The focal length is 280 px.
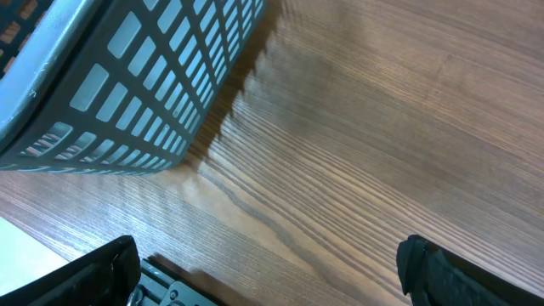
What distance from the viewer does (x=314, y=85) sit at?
40.3 centimetres

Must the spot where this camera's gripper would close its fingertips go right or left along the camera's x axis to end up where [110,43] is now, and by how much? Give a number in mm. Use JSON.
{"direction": "left", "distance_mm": 87}

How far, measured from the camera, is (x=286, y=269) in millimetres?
351

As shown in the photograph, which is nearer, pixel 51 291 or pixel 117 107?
pixel 51 291

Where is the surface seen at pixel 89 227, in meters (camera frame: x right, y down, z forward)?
(-0.248, 0.099, 0.370)

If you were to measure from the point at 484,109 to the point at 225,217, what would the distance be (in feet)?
1.29

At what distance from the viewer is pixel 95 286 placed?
0.245 ft

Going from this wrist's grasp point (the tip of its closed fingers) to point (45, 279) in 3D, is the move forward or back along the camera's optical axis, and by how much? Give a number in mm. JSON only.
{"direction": "back", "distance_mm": 31}

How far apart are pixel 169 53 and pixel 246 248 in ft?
0.83

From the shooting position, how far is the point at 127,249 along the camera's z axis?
0.294ft

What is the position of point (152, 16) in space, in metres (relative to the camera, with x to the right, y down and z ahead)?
(-0.075, -0.086, 0.172)

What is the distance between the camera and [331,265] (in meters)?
0.35

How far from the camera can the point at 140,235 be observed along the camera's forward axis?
14.41 inches

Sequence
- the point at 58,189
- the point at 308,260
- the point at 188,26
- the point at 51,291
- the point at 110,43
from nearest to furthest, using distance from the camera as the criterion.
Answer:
the point at 51,291 → the point at 110,43 → the point at 188,26 → the point at 308,260 → the point at 58,189

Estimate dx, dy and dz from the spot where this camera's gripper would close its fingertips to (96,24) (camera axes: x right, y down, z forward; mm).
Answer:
(-85, -97, 38)

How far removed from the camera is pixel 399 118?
1.275ft

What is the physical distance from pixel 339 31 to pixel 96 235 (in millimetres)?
455

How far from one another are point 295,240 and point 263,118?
0.567 feet

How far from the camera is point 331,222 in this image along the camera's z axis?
362 millimetres

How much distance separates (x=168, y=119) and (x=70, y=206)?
0.777 feet

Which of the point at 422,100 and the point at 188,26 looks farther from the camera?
the point at 422,100

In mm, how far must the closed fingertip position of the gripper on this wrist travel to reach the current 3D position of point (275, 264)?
280

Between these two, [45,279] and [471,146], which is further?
[471,146]

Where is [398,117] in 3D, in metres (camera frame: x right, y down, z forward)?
(0.178, -0.052, 0.389)

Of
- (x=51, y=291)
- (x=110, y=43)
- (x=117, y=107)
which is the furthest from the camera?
(x=117, y=107)

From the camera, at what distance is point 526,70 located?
15.69 inches

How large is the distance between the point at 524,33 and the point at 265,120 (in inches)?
16.18
